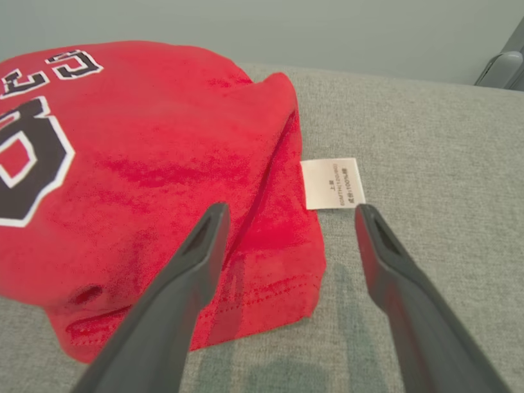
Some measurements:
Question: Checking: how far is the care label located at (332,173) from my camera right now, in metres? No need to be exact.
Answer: 0.16 metres.

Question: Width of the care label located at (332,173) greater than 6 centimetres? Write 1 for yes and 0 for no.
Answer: 0

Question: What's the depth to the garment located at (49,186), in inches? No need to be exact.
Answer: 5 inches.

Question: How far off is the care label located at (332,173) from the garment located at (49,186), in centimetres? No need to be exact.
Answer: 12 centimetres.

